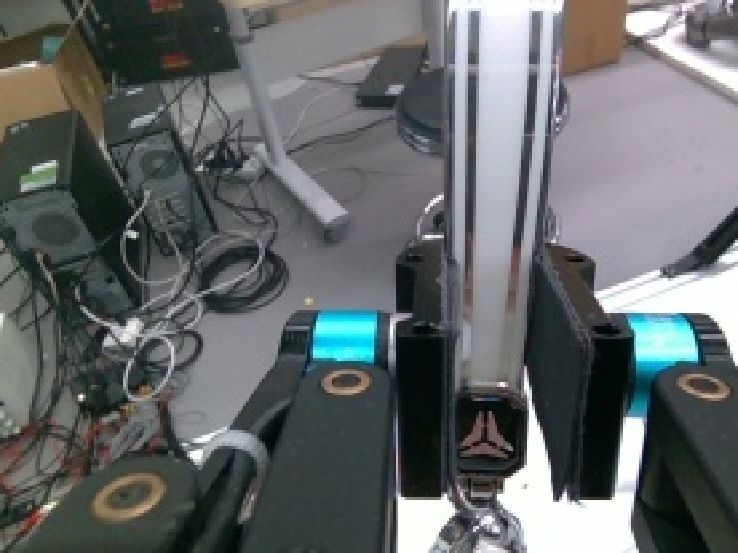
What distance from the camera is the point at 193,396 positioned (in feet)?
4.035

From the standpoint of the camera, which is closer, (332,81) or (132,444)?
(132,444)

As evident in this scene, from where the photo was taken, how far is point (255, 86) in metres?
1.568

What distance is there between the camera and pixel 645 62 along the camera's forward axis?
6.688ft

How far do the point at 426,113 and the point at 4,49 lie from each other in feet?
6.391

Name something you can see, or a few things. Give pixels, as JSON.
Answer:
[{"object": "slim white bar", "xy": [504, 148]}]

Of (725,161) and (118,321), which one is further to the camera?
(725,161)

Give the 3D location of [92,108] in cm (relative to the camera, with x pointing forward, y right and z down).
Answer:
(225.6, -101.5, -62.6)

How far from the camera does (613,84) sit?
194.9cm

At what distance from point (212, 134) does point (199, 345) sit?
3.020ft

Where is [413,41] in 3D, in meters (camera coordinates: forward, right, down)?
(2.344, 0.184, -0.961)

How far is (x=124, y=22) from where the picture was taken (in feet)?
7.690

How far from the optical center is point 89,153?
1.457 meters

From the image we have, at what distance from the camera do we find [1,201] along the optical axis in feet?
4.043

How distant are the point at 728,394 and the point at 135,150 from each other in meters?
1.499

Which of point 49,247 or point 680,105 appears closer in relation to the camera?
point 49,247

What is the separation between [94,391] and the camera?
1252 mm

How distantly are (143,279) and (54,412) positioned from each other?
1.199 feet
